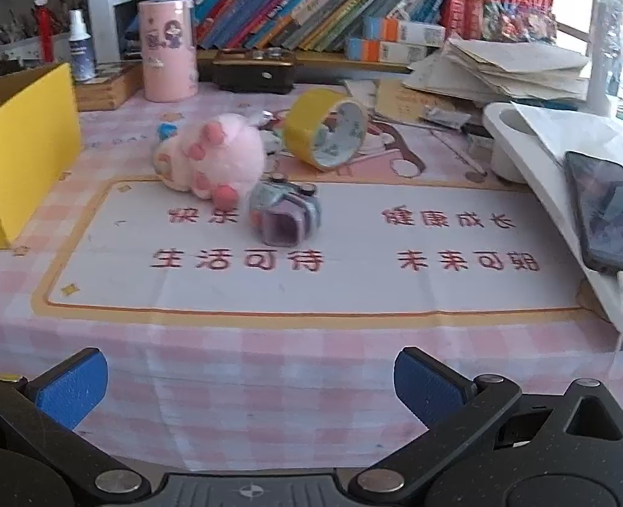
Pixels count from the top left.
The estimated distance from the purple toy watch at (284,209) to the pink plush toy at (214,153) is 3 inches.
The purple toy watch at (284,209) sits 13 inches from the camera.
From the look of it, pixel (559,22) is 29 inches from the camera.
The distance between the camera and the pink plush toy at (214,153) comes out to 15 inches.
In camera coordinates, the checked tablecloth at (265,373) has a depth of 11 inches.
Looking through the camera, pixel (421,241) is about 15 inches away.
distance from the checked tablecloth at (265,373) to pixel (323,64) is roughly 24 inches
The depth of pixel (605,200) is 13 inches.
